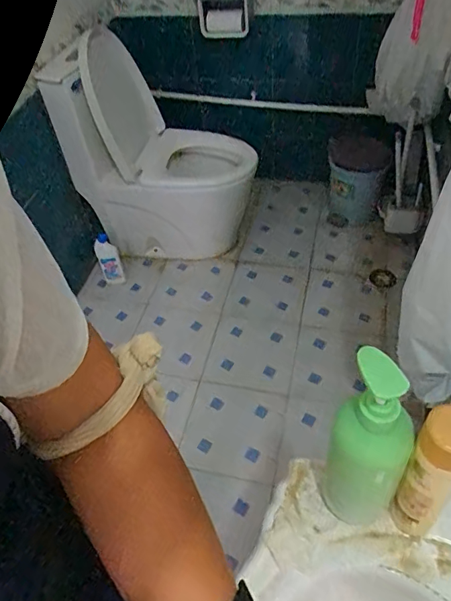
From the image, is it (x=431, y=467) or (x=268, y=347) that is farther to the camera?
(x=268, y=347)

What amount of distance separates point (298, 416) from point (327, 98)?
122.5 centimetres

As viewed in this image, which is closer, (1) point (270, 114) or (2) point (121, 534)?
(2) point (121, 534)

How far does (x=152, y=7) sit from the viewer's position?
1897 millimetres

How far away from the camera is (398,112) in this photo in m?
1.54

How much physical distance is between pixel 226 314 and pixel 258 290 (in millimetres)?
165

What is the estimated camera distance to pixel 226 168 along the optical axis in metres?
1.95

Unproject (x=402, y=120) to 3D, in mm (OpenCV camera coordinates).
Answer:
(569, -580, 1522)

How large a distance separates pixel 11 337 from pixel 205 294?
62.52 inches

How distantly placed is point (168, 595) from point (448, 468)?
0.813ft

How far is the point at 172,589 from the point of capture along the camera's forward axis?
0.33 metres

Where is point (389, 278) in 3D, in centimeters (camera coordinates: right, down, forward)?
(64.7, -8.6, 186.5)

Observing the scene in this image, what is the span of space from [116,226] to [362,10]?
45.63 inches

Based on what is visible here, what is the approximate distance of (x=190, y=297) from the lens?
1857 millimetres

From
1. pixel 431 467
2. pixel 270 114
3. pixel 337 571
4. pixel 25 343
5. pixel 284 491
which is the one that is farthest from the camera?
pixel 270 114

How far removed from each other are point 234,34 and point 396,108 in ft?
2.17

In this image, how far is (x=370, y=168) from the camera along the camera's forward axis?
5.868 ft

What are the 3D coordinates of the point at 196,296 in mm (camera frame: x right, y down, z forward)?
(-115, -17, 1862)

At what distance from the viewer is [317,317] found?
1.73 metres

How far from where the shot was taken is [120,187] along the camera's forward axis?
1.77 m

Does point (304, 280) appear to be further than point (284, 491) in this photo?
Yes

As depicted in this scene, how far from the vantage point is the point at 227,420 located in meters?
1.50

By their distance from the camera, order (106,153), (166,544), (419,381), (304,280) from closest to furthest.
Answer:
(166,544) < (419,381) < (106,153) < (304,280)
